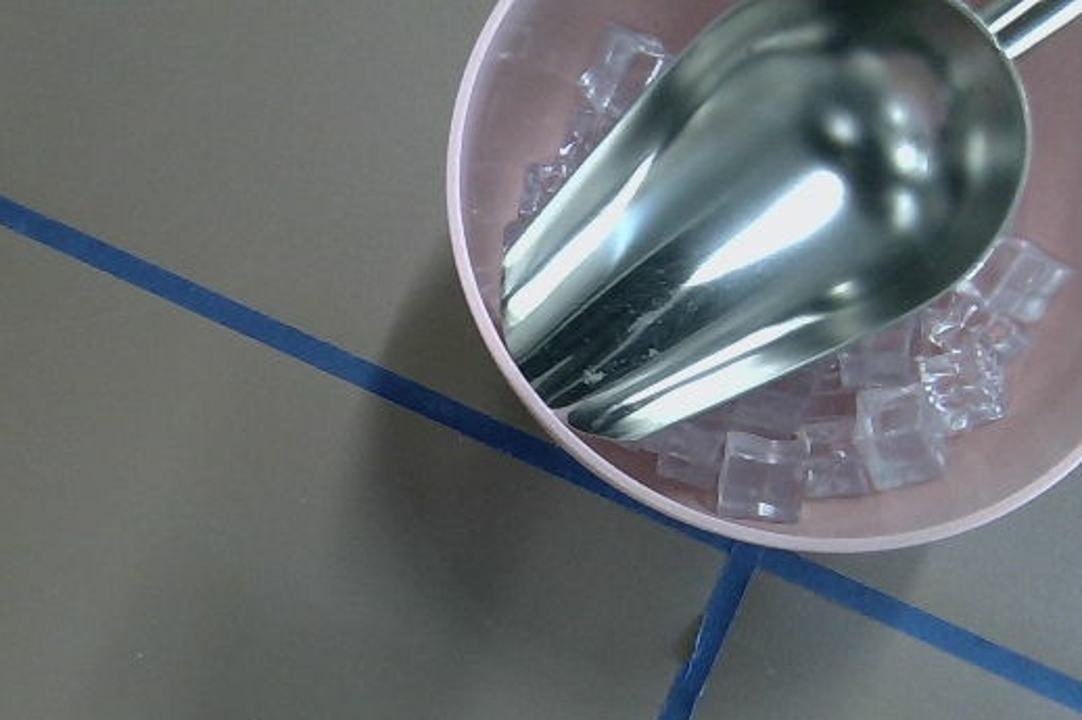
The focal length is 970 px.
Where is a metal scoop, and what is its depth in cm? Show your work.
Pixel: (821, 165)
Opposite edges: (677, 66), (928, 298)
Span in the image = √((928 − 677)² + (298 − 66)²) = 342 px
Real span ≈ 9.6 cm
Distance from the camera = focal length × real span / span in the image = 970 × 9.6 / 342 = 27.2 cm
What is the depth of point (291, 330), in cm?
35.2
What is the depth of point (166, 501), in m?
0.345
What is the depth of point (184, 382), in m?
0.350
